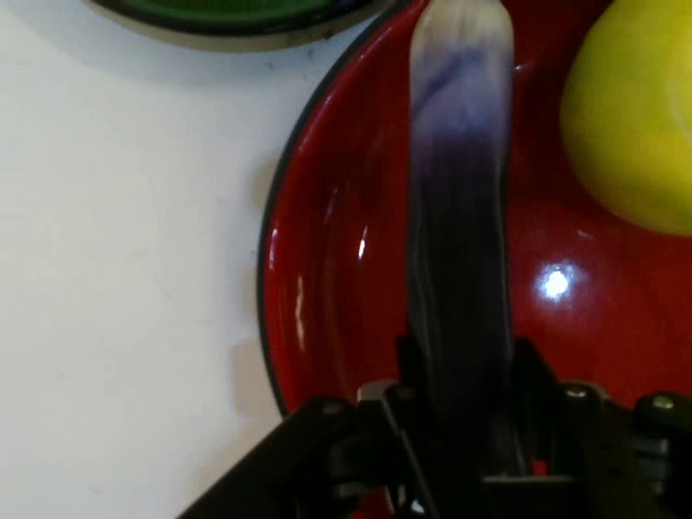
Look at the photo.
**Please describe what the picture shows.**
The picture shows a black gripper at an eggplant over a glossy red dish with a dark rim, with a yellow-green rounded item to the right and a white surface to the left.

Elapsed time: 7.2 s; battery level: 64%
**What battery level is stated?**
64%

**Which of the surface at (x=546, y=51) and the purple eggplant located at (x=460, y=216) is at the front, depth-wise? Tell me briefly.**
the purple eggplant located at (x=460, y=216)

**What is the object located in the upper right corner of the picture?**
It is a rounded, yellow-green item that resembles a fruit.

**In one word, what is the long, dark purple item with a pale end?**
Eggplant

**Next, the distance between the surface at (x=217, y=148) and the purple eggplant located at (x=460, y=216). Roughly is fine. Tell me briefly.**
Just about 139 mm.

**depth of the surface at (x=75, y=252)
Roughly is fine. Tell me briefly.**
Depth: 270 mm.

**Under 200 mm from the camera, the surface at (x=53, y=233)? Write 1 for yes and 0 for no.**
0

